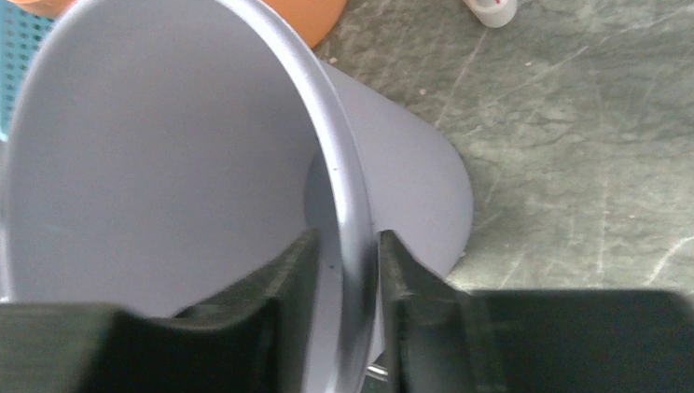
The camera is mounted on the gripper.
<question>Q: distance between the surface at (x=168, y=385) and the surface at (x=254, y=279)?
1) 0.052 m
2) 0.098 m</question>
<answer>1) 0.052 m</answer>
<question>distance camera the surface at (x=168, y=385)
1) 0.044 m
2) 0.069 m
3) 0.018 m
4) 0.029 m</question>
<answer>1) 0.044 m</answer>
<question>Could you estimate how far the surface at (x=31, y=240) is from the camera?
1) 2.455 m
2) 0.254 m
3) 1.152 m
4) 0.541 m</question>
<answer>2) 0.254 m</answer>
